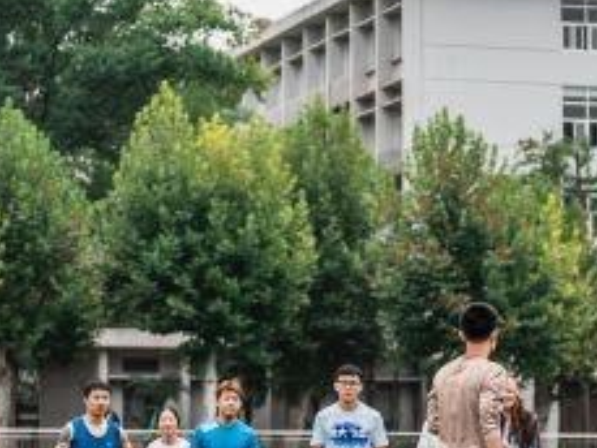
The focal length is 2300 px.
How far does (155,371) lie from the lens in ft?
254

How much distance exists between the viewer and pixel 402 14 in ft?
236

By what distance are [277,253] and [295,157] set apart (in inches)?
292

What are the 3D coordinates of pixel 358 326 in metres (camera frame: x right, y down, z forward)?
(1.51, 2.59, 57.70)

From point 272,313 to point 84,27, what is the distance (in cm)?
1426

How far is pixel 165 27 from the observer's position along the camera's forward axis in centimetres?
6296

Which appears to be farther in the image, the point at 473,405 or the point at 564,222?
the point at 564,222

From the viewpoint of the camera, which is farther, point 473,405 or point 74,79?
point 74,79

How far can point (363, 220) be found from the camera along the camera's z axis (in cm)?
5866

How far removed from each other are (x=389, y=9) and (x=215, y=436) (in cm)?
5607

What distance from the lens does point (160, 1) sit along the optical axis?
6435cm

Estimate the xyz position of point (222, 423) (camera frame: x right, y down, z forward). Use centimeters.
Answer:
(-61, 160, 1844)

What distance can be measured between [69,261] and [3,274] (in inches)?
67.3

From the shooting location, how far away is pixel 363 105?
76.5m

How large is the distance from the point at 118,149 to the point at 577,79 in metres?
15.9

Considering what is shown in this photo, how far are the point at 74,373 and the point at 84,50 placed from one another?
1338 cm

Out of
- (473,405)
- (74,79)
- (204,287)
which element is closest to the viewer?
(473,405)

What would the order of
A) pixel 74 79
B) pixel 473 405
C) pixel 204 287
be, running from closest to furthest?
1. pixel 473 405
2. pixel 204 287
3. pixel 74 79

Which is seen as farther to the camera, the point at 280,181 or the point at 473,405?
the point at 280,181

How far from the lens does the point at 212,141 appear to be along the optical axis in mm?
53980

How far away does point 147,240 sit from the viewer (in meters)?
53.3

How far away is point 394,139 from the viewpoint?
242 ft

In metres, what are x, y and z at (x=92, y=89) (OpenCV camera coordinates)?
(-5.67, -3.69, 63.78)
